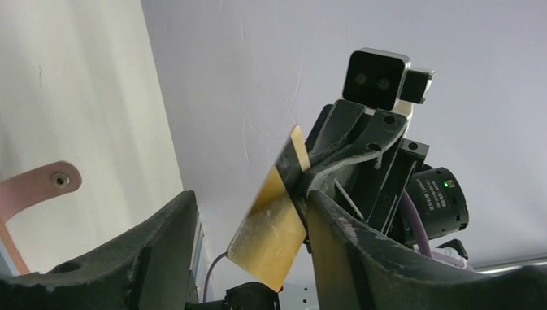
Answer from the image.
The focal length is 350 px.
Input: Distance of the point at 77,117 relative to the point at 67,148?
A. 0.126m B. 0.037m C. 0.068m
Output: B
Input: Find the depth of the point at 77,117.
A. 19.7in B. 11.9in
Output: B
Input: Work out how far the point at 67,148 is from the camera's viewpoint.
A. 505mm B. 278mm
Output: B
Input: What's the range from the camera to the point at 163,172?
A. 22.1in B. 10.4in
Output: A
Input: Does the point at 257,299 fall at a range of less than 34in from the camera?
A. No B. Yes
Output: B
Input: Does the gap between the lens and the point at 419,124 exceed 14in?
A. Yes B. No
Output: A
